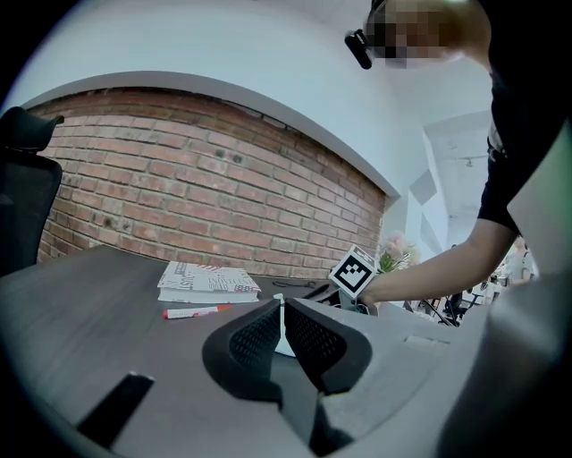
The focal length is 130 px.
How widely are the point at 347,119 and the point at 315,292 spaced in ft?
2.546

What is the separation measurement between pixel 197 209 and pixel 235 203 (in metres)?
0.144

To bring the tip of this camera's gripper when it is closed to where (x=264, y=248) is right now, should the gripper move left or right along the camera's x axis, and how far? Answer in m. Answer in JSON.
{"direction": "left", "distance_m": 0.094}

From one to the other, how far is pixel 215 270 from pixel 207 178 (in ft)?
1.088

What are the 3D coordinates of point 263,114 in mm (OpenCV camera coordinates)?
(-98, -532, 496)

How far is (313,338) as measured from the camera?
71mm

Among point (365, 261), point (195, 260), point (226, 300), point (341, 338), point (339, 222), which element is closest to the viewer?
point (341, 338)

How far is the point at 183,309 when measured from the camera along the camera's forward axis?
0.207m

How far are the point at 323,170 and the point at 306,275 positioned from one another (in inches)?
21.41

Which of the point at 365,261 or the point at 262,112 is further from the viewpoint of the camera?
the point at 262,112

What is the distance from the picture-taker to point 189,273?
0.320 m

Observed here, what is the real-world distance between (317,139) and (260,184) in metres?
0.351

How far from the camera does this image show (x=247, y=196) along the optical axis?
51.0cm

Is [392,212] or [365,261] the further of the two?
[392,212]

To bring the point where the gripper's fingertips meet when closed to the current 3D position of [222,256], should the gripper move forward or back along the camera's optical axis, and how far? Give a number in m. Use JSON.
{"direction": "forward", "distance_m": 0.378}

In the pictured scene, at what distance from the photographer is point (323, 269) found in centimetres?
70.3

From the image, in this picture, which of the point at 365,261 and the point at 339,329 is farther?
the point at 365,261

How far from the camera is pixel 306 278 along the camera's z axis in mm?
659

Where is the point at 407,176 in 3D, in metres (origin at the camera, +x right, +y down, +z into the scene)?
(0.904, -0.405, 0.759)

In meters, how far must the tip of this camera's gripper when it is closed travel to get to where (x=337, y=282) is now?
0.157

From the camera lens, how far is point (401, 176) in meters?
0.797

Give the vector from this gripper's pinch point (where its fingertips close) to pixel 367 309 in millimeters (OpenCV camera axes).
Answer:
(157, 101, 113)

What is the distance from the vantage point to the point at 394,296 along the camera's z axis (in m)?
0.189

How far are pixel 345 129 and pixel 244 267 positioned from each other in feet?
2.555

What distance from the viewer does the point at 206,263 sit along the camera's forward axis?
0.464 m

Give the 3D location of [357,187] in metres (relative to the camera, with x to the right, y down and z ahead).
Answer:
(0.454, -0.277, 0.771)

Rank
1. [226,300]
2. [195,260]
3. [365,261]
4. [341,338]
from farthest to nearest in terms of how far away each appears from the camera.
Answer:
[195,260]
[226,300]
[365,261]
[341,338]
